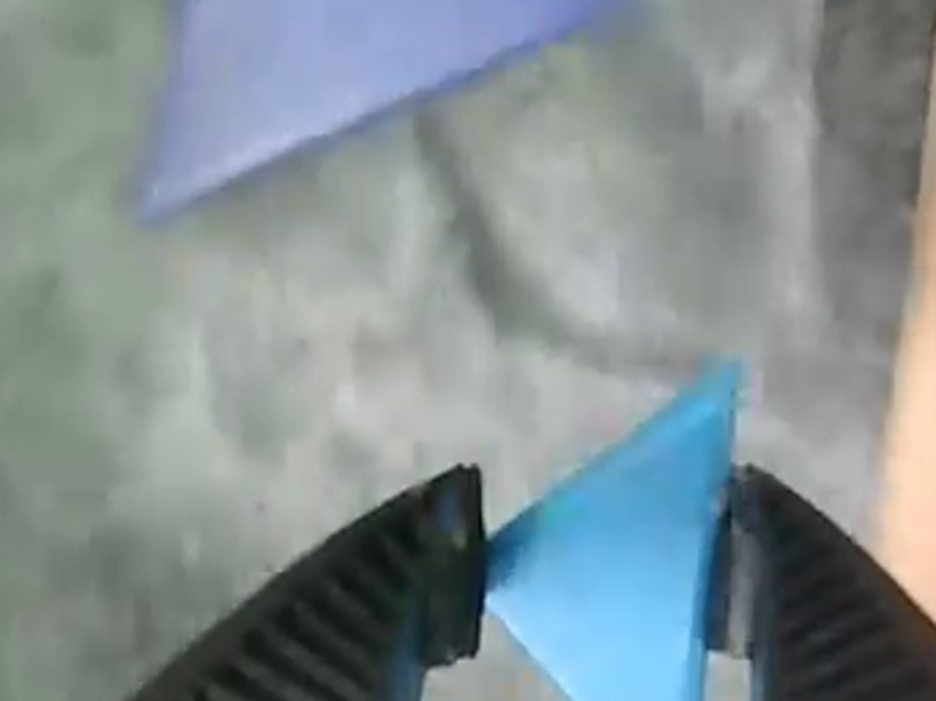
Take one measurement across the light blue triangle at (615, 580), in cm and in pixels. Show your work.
True size ≈ 2.3 cm
Endpoints: (487, 566), (713, 592)
Size in pixels = √((713 − 487)² + (592 − 566)²) = 227 px
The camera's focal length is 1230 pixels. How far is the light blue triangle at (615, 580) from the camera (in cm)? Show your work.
Distance from the camera = focal length × true size / size in pixels = 1230 × 2.3 / 227 = 12.5 cm
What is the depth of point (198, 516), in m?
0.174
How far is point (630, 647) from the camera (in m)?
0.120
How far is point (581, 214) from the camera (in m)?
0.154
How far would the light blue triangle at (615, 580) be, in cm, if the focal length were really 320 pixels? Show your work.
Distance from the camera = focal length × true size / size in pixels = 320 × 2.3 / 227 = 3.2 cm
